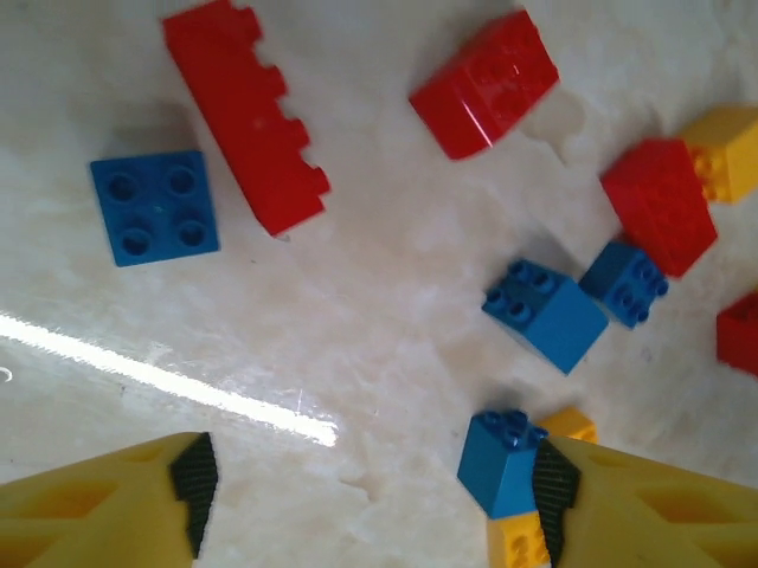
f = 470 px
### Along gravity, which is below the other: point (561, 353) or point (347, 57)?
point (347, 57)

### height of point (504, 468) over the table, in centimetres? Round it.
~3 centimetres

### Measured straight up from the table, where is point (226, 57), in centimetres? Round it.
~3 centimetres

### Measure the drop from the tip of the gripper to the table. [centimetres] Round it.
~10 centimetres

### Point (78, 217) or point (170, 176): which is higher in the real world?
point (170, 176)

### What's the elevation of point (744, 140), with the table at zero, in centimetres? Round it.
~3 centimetres

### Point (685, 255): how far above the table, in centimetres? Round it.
~2 centimetres

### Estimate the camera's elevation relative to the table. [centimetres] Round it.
~17 centimetres

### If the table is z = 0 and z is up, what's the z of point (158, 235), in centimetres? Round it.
~2 centimetres

